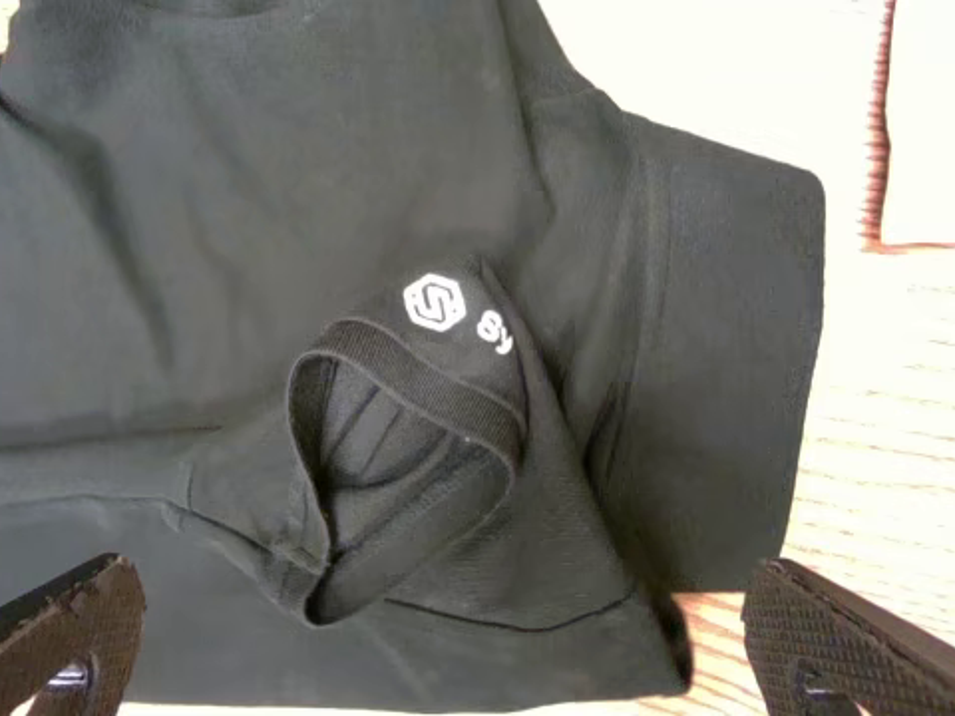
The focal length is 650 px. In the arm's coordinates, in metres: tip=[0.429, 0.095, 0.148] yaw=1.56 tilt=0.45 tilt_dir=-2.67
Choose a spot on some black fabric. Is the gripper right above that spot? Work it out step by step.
Black fabric: at (444, 309)
Spot straight below the gripper: (525, 443)
Offset right in the image ~ -0.031 m
Offset up in the image ~ 0.047 m
Image right, in the arm's axes = (cos(yaw), sin(yaw)) = (cos(1.56), sin(1.56)) = (0.011, 1.000)
Image up, in the arm's axes = (-sin(yaw), cos(yaw)) = (-1.000, 0.011)
Move = offset right * image right + offset up * image up = -0.031 * (0.011, 1.000) + 0.047 * (-1.000, 0.011) = (-0.047, -0.030) m
New position = tip + move = (0.429, 0.095) + (-0.047, -0.030) = (0.382, 0.065) m
Distance to move = sqrt((-0.047)**2 + (-0.030)**2) = 0.056 m
Lined up (within 0.02 m)? 0.056 >= 0.02, so no
